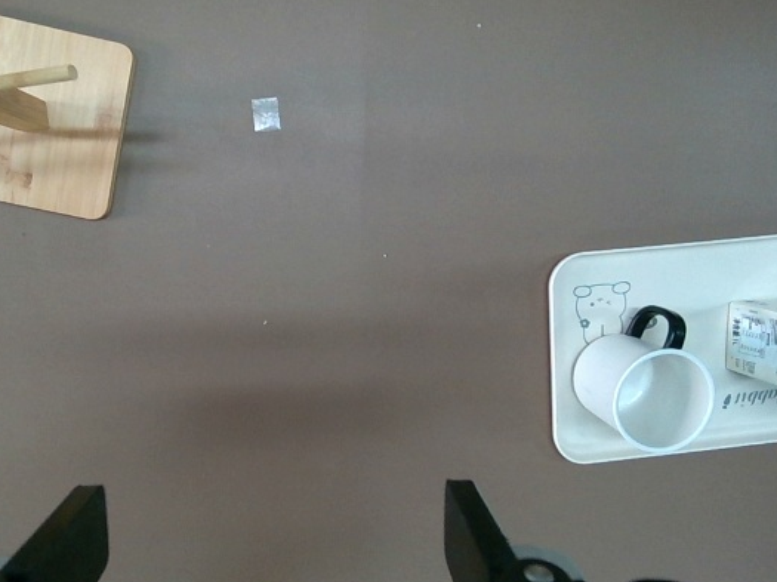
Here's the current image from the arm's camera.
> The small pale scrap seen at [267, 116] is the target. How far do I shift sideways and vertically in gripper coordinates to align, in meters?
left by 0.035 meters, up by 0.179 meters
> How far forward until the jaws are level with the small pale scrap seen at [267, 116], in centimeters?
38.1 centimeters
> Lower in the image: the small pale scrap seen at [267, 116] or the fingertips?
the fingertips
